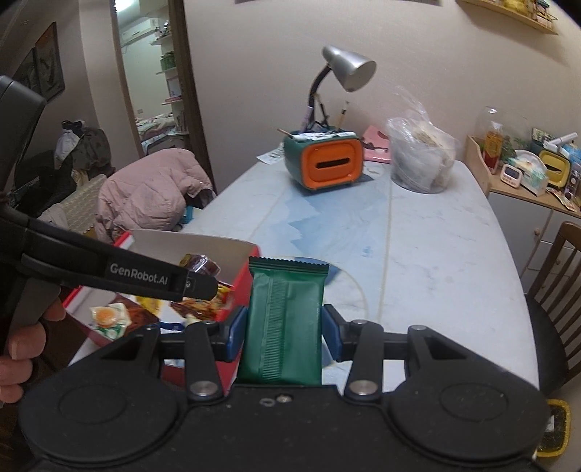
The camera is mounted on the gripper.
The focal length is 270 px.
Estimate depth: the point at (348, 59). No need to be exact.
about 65 centimetres
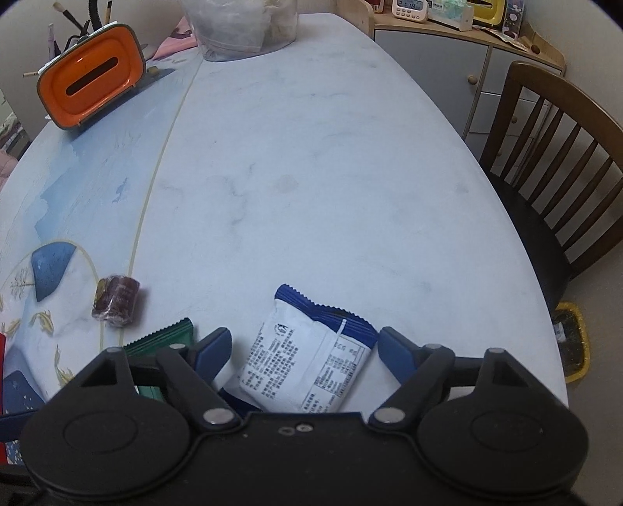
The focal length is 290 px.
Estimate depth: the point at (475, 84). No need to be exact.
about 50 centimetres
